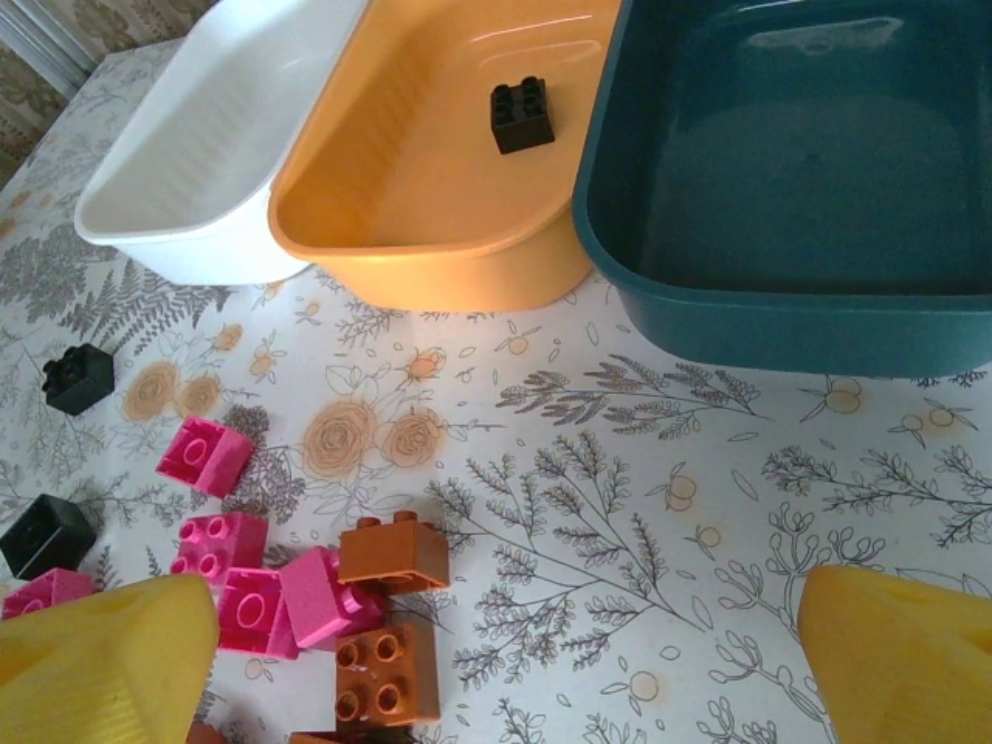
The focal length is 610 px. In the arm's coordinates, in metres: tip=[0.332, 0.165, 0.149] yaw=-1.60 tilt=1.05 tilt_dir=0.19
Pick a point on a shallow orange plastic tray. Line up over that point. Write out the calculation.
Shallow orange plastic tray: pixel (388, 217)
Where the gripper would land: (646, 682)
Gap right in the image ≈ -0.112 m
Gap up in the image ≈ 0.246 m
Image right, in the arm's axes = (cos(yaw), sin(yaw)) = (cos(-1.60), sin(-1.60)) = (-0.029, -1.000)
Image up, in the arm's axes = (-sin(yaw), cos(yaw)) = (1.000, -0.029)
Move = gap right · image right + gap up · image up = -0.112 · (-0.029, -1.000) + 0.246 · (1.000, -0.029) = (0.249, 0.105) m
Target = tip + move = (0.332, 0.165) + (0.249, 0.105) = (0.581, 0.270) m
Length of the move = √(0.249² + 0.105²) = 0.270 m
Already lined up (within 0.02 m)? 0.270 ≥ 0.02, so no
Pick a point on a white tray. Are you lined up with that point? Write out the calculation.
White tray: pixel (186, 155)
Where the gripper would land: (646, 682)
Gap right in the image ≈ -0.270 m
Gap up in the image ≈ 0.343 m
Image right, in the arm's axes = (cos(yaw), sin(yaw)) = (cos(-1.60), sin(-1.60)) = (-0.029, -1.000)
Image up, in the arm's axes = (-sin(yaw), cos(yaw)) = (1.000, -0.029)
Move = gap right · image right + gap up · image up = -0.270 · (-0.029, -1.000) + 0.343 · (1.000, -0.029) = (0.351, 0.260) m
Target = tip + move = (0.332, 0.165) + (0.351, 0.260) = (0.683, 0.425) m
Length of the move = √(0.351² + 0.260²) = 0.437 m
Lined up (within 0.02 m)? 0.437 ≥ 0.02, so no
